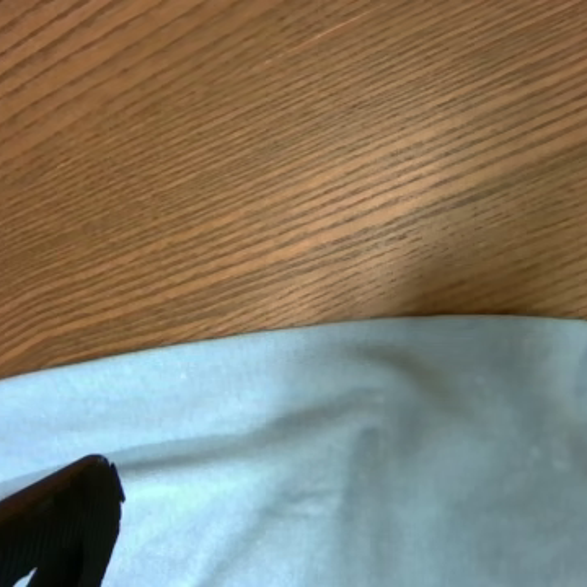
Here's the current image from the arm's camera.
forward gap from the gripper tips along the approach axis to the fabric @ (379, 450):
10.5 centimeters.
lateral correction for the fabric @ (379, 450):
0.5 centimeters right.
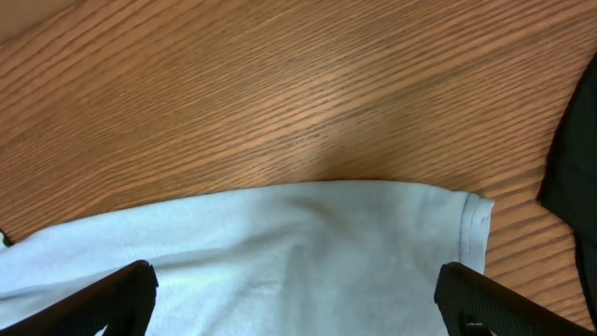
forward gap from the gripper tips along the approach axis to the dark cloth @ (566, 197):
9.7 centimeters.
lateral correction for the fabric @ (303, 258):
0.5 centimeters right.
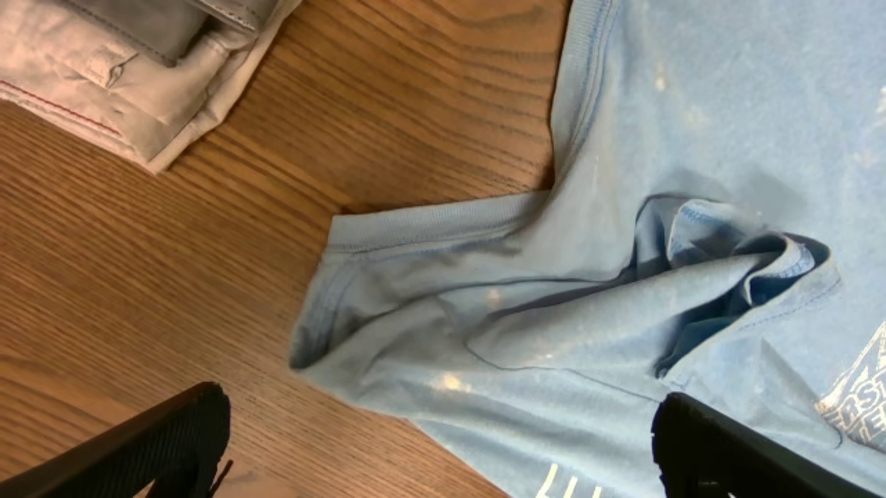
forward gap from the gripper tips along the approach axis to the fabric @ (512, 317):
11.2 centimeters.
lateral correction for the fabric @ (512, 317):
3.4 centimeters right.
